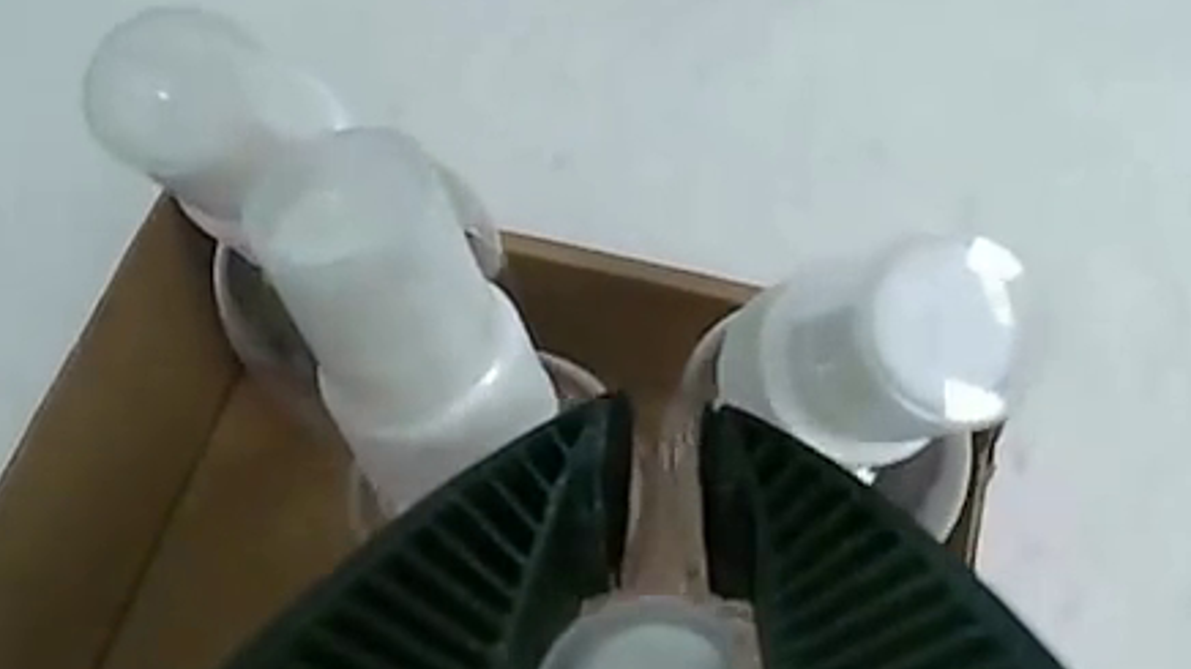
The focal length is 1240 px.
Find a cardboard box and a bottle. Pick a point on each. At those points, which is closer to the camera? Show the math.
Cardboard box: pixel (165, 511), depth ~ 25.7 cm
Bottle: pixel (430, 369), depth ~ 12.2 cm
Compare the depths: 12.2 < 25.7
Closer to the camera: bottle
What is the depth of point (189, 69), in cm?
11.8
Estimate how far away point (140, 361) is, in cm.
23.7
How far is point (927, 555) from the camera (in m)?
0.107
